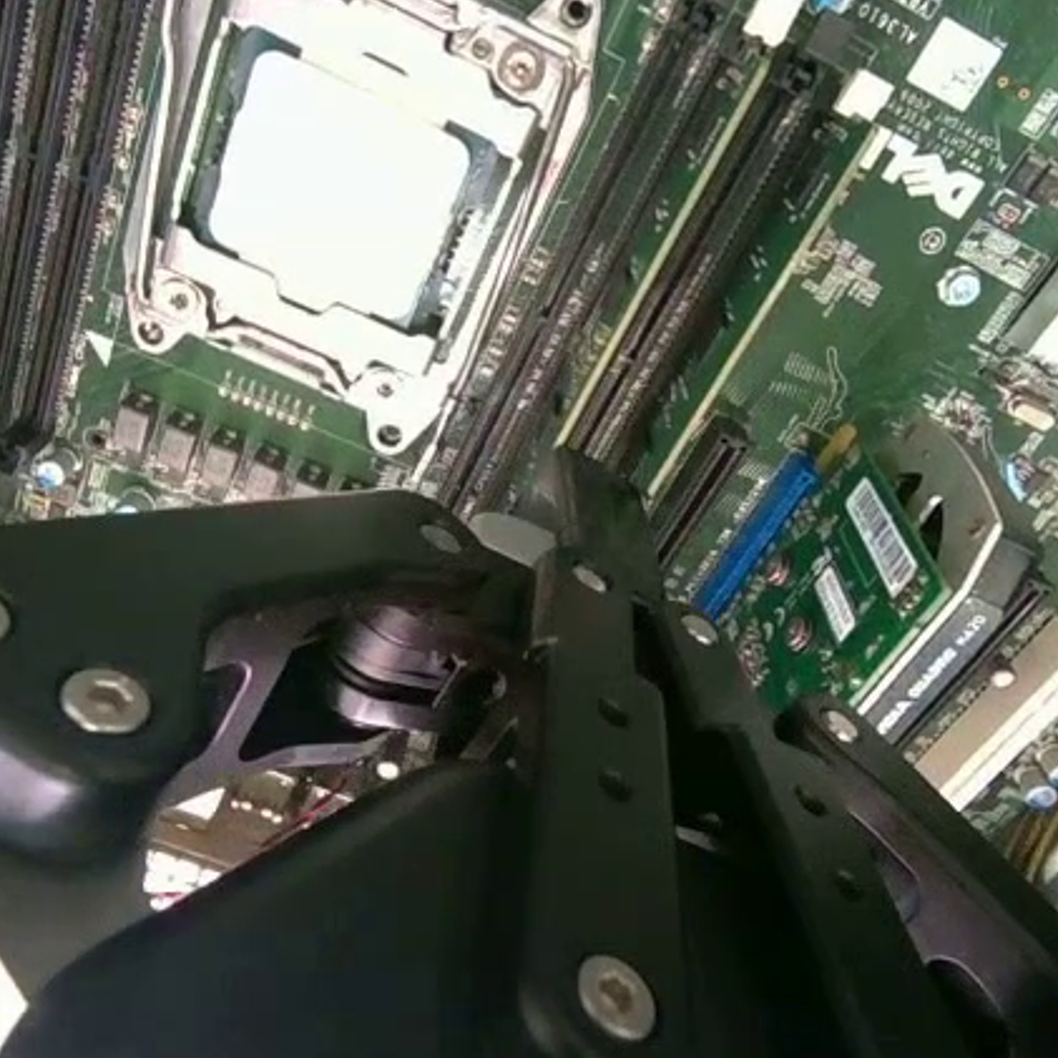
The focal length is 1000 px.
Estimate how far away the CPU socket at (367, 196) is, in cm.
19.9
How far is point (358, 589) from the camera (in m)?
0.105
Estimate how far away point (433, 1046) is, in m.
0.063
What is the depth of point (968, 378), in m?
0.213
